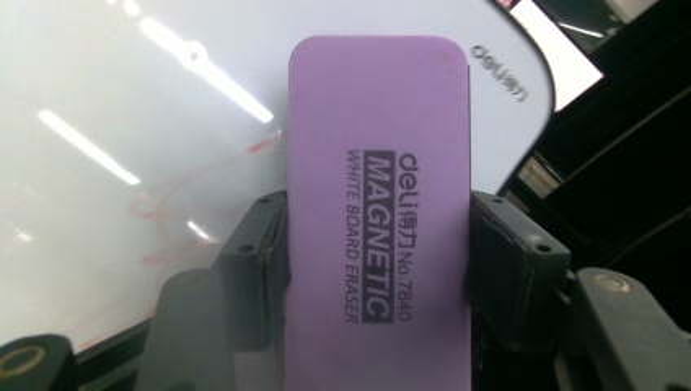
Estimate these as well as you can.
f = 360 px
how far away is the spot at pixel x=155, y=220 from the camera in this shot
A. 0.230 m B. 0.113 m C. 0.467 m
B. 0.113 m
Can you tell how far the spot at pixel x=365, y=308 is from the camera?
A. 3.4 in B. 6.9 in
A. 3.4 in
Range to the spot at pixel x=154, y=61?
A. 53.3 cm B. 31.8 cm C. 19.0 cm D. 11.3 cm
D. 11.3 cm
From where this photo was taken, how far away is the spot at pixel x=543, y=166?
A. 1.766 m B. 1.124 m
A. 1.766 m
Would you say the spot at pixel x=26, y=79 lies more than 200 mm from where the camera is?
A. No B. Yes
A. No
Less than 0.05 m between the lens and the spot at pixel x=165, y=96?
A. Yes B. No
B. No
